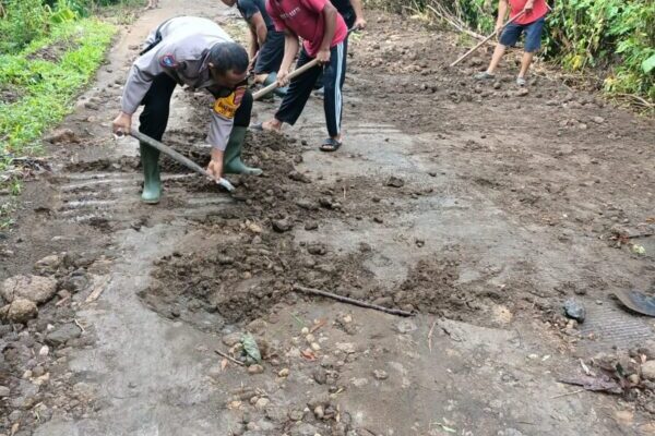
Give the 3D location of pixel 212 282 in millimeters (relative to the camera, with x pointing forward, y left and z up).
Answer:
(2672, 564, -318)

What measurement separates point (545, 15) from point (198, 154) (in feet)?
14.9

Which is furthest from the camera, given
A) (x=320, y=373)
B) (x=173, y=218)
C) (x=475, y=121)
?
(x=475, y=121)

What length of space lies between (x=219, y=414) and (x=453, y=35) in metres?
8.12

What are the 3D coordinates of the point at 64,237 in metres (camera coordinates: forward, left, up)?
(3.01, 1.45, -0.11)

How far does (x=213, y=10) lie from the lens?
12.4m

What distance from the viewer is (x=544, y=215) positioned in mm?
3592

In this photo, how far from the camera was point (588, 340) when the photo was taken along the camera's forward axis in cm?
250

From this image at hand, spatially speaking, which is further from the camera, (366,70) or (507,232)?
(366,70)

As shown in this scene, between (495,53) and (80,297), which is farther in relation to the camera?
(495,53)

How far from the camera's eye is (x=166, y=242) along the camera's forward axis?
2.98 meters

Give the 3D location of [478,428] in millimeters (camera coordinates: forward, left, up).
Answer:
(2020, -560, -782)

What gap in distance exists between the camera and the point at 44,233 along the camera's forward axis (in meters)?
3.03

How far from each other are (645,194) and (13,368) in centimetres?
407

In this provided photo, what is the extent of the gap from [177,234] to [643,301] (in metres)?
2.48

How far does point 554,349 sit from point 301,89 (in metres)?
2.82

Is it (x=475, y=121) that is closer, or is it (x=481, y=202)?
(x=481, y=202)

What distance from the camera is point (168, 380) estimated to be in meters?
2.12

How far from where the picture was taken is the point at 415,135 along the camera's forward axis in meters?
4.93

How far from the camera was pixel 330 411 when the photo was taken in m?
2.03

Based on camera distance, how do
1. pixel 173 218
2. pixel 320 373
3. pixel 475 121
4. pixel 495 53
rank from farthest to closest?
pixel 495 53
pixel 475 121
pixel 173 218
pixel 320 373

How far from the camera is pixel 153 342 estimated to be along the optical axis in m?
2.29

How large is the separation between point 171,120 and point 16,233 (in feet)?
6.83
